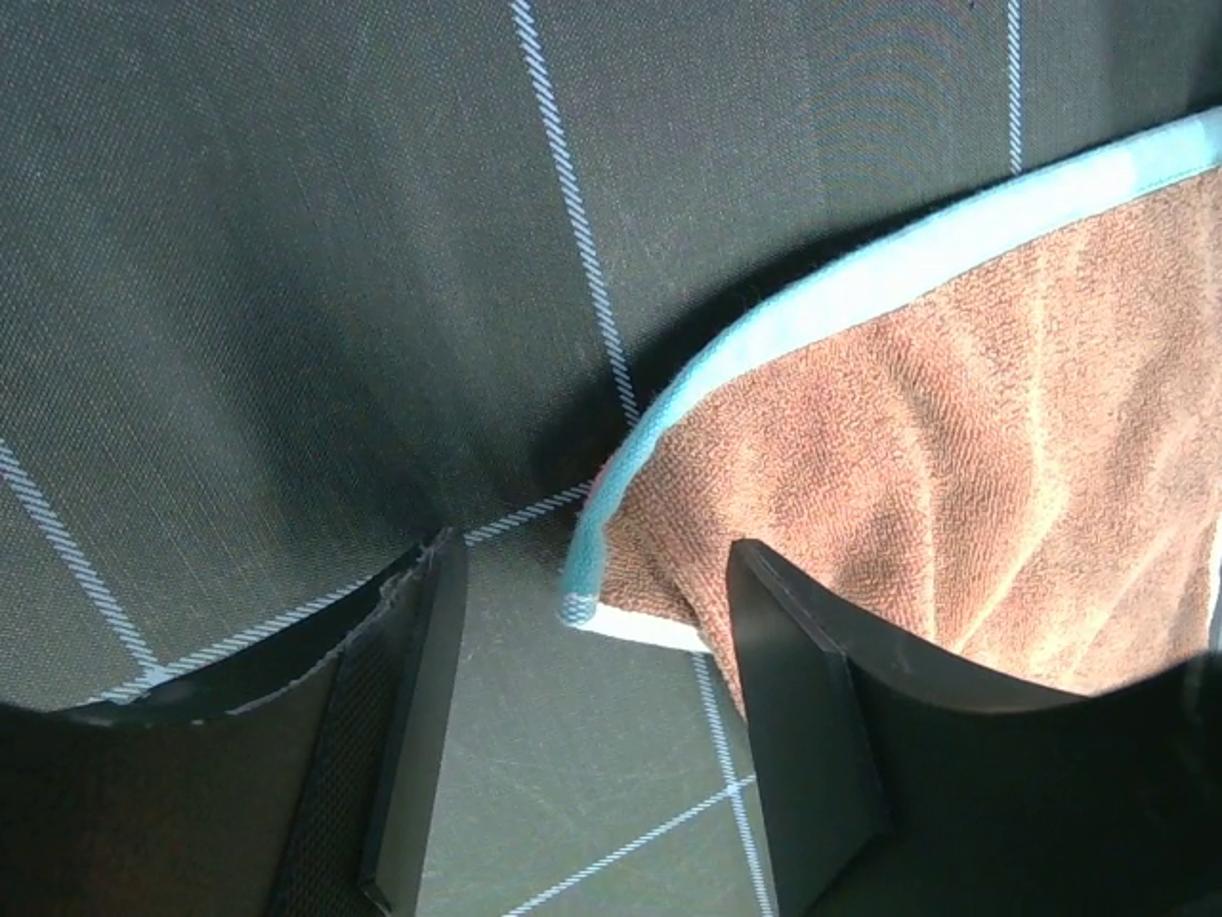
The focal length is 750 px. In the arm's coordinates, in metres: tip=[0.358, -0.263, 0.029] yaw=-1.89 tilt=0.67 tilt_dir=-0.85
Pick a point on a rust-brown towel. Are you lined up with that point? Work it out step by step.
Rust-brown towel: pixel (986, 463)
Where the gripper would land if lowered vertically: (596, 554)
Offset right in the image ≈ 0.108 m
Offset up in the image ≈ 0.005 m
Image right, in the arm's axes = (cos(yaw), sin(yaw)) = (cos(-1.89), sin(-1.89)) = (-0.314, -0.949)
Image up, in the arm's axes = (-sin(yaw), cos(yaw)) = (0.949, -0.314)
Move = offset right × image right + offset up × image up = 0.108 × (-0.314, -0.949) + 0.005 × (0.949, -0.314) = (-0.029, -0.104) m
Goal = tip + move = (0.358, -0.263) + (-0.029, -0.104) = (0.329, -0.367) m
Length of the move = √((-0.029)² + (-0.104)²) = 0.108 m
Lined up (within 0.02 m)? 0.108 ≥ 0.02, so no
